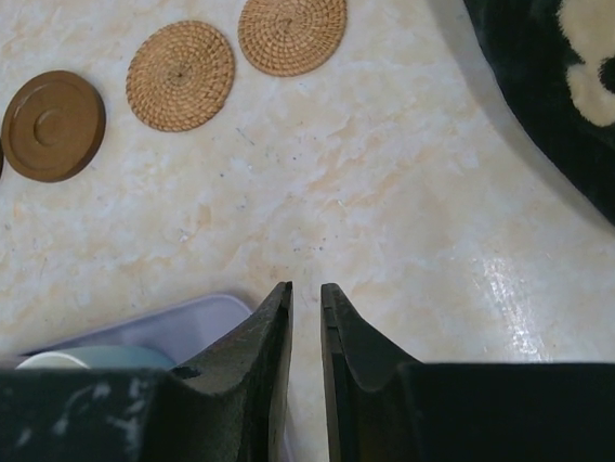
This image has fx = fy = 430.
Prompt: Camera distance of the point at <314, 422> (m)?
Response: 0.319

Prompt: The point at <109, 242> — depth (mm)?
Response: 384

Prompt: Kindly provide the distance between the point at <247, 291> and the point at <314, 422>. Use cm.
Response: 11.4

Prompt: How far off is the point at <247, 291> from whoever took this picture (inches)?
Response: 13.7

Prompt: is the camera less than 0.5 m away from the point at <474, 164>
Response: yes

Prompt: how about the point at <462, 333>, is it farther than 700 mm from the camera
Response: no

